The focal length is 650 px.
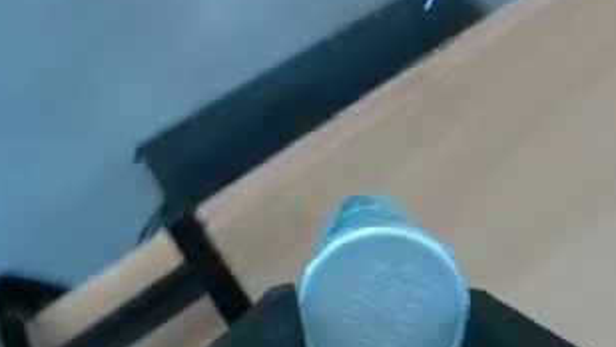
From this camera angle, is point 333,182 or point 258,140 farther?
point 258,140

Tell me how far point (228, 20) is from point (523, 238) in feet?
3.821

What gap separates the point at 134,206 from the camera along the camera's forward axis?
1.228 meters

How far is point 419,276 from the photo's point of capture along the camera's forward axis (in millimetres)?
98

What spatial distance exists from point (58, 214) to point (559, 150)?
3.741 feet

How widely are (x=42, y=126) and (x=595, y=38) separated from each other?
1.199 m

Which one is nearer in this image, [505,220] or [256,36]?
[505,220]

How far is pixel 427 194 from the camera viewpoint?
0.238 meters

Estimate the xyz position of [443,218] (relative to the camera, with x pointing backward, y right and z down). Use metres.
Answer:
(-0.235, 0.050, 0.017)

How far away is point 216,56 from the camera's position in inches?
51.31

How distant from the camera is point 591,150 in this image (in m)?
0.240

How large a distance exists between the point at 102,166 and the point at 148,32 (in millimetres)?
287

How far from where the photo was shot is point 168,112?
4.184 ft

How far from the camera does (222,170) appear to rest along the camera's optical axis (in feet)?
2.419

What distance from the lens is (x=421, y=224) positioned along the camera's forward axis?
0.771 ft

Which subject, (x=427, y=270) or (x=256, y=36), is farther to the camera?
(x=256, y=36)

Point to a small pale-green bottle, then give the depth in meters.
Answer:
(379,308), 0.098 meters

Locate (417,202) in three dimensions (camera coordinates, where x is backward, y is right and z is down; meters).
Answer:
(-0.237, 0.041, 0.011)
